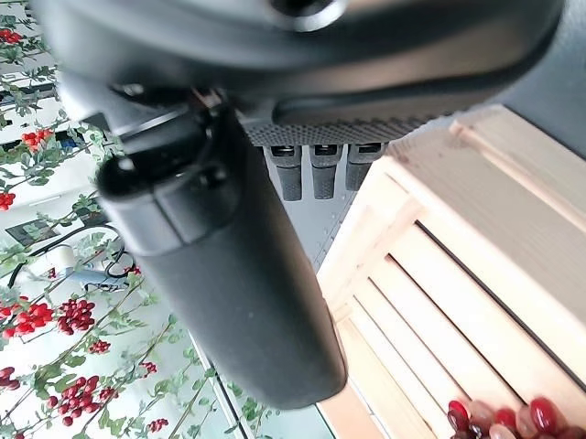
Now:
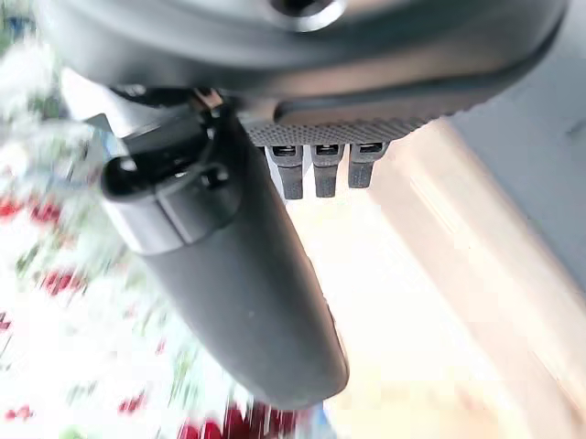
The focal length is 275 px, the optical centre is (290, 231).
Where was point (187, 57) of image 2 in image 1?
on the gripper
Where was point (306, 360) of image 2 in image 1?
on the gripper
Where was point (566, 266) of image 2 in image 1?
out of view
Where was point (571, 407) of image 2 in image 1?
out of view
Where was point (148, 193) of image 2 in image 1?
on the gripper
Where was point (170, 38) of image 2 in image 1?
on the gripper
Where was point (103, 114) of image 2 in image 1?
on the gripper
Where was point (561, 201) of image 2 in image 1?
out of view
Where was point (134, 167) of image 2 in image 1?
on the gripper
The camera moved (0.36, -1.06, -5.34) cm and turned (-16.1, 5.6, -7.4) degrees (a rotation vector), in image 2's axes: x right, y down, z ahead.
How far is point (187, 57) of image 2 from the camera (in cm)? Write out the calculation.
Same point in image 1: it moves with the camera, so can't triangulate
Depth by eye: about 4.5 cm
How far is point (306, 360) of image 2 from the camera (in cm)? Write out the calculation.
Same point in image 1: it moves with the camera, so can't triangulate
Depth by eye: about 8.2 cm
